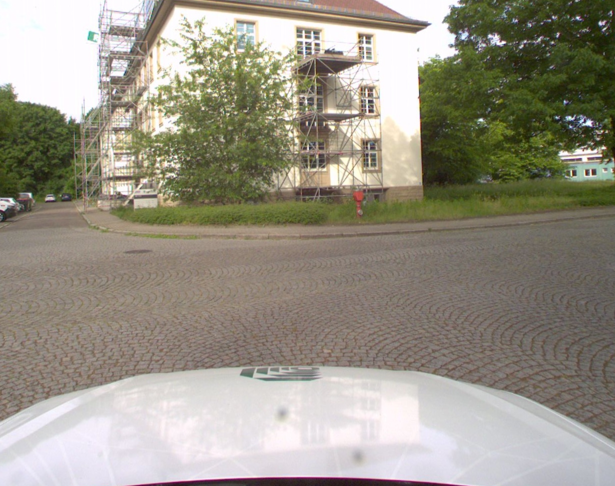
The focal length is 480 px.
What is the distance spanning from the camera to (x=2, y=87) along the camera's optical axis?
50.9m

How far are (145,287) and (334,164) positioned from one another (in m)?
24.1

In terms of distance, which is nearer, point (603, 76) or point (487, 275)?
point (487, 275)

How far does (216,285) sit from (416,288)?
2.98m

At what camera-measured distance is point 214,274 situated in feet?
27.4

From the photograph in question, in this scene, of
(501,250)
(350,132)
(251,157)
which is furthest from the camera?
(350,132)

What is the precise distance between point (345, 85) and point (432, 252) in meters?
22.6

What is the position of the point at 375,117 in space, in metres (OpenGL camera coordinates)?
(4.41, 8.21, -31.60)

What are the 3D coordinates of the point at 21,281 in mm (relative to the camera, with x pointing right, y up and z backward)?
(-4865, -640, -8005)

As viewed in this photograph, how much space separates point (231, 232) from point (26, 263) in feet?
23.5

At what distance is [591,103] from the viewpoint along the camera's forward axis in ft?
66.4

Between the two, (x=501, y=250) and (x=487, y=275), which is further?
(x=501, y=250)

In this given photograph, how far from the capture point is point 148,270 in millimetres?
8807

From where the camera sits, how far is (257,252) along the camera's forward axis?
1080 centimetres

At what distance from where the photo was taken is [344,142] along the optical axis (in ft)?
101

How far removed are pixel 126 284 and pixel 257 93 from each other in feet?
47.5

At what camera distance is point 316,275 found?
809 cm

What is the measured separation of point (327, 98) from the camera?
29.9m

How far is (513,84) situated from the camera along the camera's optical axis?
21575 mm

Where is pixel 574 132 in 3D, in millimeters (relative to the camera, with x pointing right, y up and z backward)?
(14000, 5866, -26197)

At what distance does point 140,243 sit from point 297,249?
210 inches

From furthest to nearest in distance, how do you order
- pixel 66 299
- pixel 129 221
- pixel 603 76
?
pixel 603 76 > pixel 129 221 > pixel 66 299
